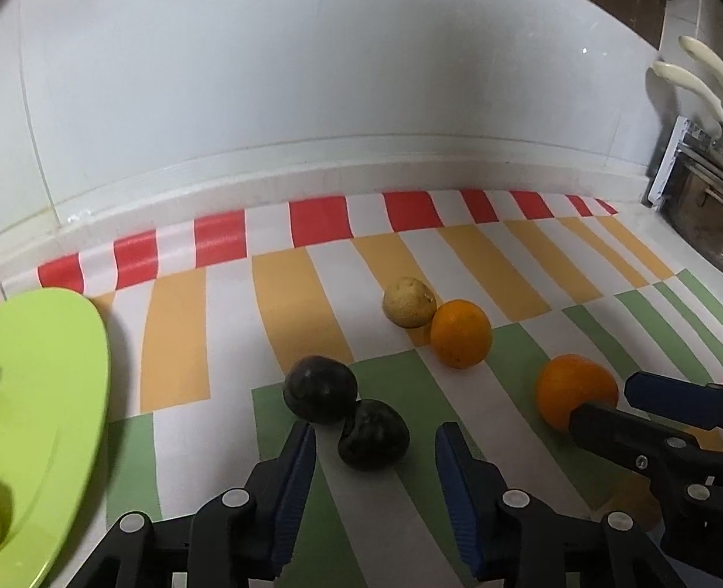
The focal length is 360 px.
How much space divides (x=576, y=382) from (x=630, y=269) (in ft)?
0.716

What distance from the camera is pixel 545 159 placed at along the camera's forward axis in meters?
0.326

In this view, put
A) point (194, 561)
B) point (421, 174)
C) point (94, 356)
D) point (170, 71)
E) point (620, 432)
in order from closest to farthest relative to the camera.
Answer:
point (194, 561)
point (620, 432)
point (94, 356)
point (170, 71)
point (421, 174)

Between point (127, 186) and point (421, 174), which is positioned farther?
point (421, 174)

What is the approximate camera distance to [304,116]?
0.237m

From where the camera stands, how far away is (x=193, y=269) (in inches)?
8.89

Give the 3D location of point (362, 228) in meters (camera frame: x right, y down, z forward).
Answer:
(0.000, -0.049, 0.266)

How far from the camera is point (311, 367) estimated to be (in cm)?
13.9

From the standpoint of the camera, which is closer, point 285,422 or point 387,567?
point 387,567

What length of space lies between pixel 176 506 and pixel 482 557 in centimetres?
11.6

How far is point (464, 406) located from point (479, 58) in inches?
10.72

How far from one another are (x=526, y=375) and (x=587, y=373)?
42 mm

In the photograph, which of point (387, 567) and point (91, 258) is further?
point (91, 258)

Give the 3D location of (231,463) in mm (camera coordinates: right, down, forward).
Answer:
(-54, 67, 128)

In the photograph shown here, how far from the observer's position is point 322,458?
5.22 inches

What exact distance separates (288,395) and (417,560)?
0.081 meters

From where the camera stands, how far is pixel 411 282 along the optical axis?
181 mm

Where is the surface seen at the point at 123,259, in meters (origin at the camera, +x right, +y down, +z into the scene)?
(-0.169, -0.029, 0.216)

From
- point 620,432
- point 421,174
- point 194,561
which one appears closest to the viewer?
point 194,561

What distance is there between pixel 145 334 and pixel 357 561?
16.2cm

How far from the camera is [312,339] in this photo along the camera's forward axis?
18.2 centimetres

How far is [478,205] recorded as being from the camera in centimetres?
29.8

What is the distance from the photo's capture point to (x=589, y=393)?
125 mm
